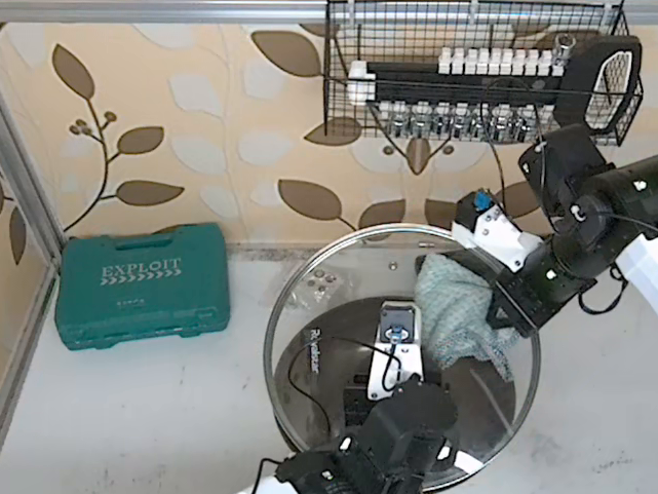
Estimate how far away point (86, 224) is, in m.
1.223
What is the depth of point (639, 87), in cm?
85.0
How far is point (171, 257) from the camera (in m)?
1.153
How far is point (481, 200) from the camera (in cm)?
74.6
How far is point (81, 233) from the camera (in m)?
1.249
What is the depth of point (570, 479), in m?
0.959
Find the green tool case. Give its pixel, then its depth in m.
(173, 277), 1.125 m
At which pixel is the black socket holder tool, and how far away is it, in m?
(583, 85), 0.851 m
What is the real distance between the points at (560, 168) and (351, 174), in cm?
53.4
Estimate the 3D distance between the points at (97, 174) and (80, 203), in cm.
7.5
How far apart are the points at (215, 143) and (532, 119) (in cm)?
46.7
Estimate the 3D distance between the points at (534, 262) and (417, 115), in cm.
26.4
